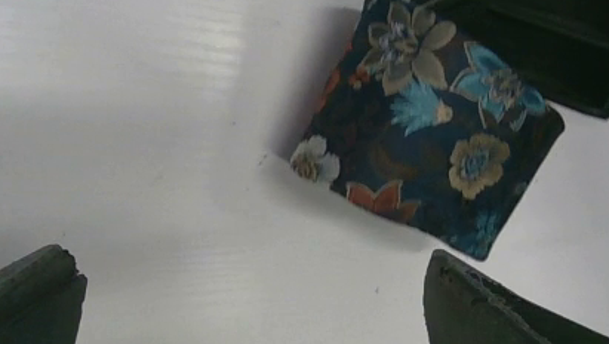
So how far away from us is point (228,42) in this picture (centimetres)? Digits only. 22.9
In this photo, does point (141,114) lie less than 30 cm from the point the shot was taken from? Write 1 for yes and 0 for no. 1
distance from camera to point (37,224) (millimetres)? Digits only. 193
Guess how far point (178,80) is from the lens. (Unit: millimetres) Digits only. 218
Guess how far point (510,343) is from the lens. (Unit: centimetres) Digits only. 9.3
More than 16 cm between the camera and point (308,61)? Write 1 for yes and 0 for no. 1
